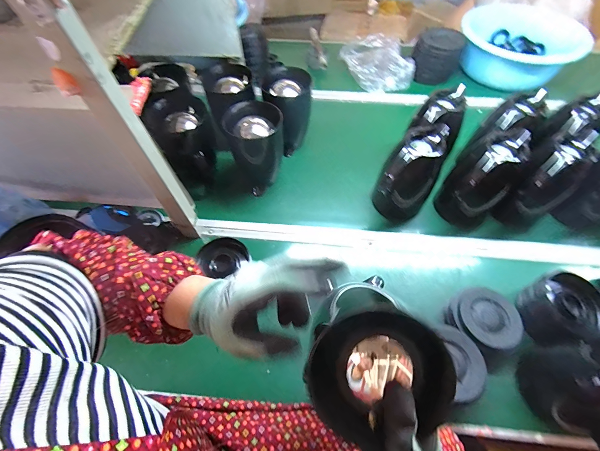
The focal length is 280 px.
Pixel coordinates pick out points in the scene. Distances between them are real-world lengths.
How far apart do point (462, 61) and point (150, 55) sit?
0.980m

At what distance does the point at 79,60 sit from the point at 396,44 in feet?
3.392

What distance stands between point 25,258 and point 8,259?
13mm

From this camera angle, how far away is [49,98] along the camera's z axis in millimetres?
427

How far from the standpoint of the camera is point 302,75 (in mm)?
706

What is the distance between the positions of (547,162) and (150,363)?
848 mm

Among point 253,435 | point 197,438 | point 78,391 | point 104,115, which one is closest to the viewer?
point 78,391

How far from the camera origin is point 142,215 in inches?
26.66

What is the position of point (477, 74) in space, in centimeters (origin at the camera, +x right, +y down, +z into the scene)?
(59.5, -50.4, 93.7)

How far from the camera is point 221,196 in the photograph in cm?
76.0

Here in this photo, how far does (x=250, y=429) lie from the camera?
37.9 cm

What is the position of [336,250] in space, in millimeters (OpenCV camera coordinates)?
(88, 61, 682)

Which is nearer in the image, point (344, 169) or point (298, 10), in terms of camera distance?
point (344, 169)

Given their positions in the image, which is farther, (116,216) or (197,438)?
(116,216)

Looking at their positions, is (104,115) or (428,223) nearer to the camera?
(104,115)

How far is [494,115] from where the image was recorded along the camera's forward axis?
66.5cm

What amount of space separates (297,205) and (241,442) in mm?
513

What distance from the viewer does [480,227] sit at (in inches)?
26.91

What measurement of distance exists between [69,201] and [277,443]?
0.671 meters

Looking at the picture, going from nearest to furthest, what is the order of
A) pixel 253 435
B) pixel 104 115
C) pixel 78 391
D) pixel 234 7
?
pixel 78 391
pixel 253 435
pixel 104 115
pixel 234 7

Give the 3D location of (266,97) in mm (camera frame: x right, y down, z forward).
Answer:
(-84, -322, 705)

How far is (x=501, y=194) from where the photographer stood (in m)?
0.601

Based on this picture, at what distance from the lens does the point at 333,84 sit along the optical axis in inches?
42.38
